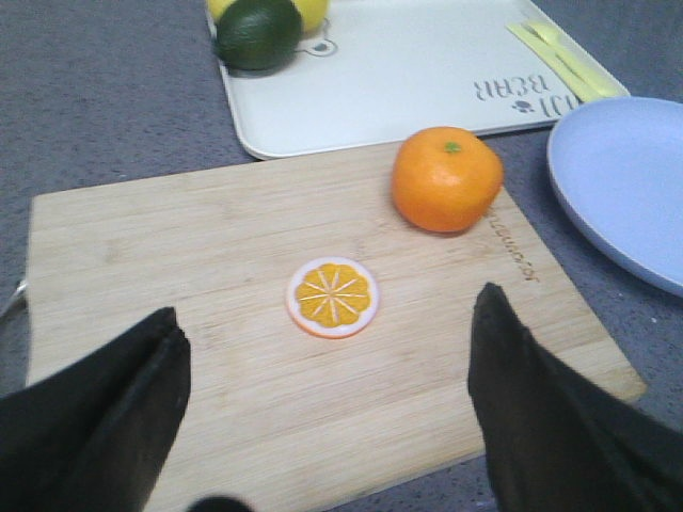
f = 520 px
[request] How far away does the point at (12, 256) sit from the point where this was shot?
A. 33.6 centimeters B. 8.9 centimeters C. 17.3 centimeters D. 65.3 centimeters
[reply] A
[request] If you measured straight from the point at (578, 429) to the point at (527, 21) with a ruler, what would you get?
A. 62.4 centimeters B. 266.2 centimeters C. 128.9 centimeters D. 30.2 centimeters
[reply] A
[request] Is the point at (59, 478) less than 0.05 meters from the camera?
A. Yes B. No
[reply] B
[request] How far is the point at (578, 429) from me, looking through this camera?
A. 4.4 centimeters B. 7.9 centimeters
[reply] B
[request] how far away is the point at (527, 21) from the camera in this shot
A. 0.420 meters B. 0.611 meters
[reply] B
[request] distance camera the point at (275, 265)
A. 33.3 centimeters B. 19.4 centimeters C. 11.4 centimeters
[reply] A
